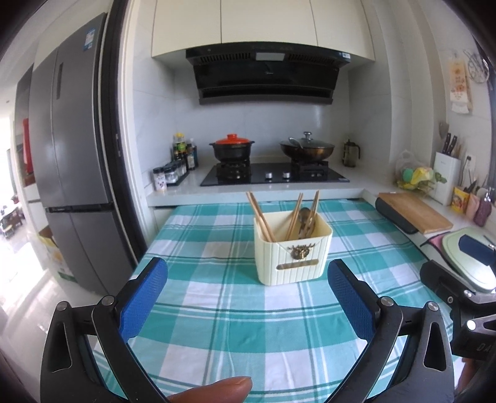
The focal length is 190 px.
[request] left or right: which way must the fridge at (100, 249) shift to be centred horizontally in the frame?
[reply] Right.
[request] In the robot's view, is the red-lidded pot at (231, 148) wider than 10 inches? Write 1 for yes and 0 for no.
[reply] 0
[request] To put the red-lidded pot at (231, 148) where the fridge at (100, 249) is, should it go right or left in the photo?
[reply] Left.
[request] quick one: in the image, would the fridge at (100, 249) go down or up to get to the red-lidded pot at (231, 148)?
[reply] Up.
